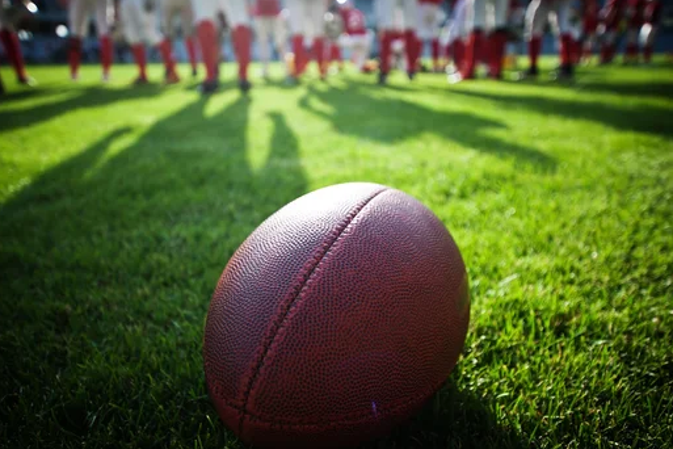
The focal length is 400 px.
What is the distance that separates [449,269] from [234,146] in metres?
2.95

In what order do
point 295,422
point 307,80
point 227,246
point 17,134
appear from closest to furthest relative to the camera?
point 295,422 → point 227,246 → point 17,134 → point 307,80

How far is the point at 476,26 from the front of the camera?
7688mm

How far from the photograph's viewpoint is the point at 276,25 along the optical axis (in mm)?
11387

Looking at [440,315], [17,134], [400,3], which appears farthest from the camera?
[400,3]

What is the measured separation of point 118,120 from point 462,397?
5011 millimetres

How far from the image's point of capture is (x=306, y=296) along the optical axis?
0.90m

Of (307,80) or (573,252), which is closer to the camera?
(573,252)

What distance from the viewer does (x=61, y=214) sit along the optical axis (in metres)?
2.32

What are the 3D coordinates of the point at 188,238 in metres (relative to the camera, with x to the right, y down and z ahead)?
(-0.76, 0.07, 2.03)

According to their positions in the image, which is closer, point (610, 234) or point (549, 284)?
point (549, 284)

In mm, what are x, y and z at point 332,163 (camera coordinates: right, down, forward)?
(-30, -461, 3024)

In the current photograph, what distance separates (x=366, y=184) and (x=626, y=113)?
4.97 metres

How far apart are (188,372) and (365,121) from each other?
3823 mm

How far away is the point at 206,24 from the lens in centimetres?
622

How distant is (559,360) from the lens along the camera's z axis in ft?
4.10

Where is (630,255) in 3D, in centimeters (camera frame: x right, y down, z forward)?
(136, 14, 185)

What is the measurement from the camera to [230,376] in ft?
2.94

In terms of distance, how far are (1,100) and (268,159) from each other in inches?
217

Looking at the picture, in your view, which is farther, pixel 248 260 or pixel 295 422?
pixel 248 260

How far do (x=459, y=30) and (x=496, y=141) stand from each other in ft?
27.1

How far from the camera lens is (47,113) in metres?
5.15

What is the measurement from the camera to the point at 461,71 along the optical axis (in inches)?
390
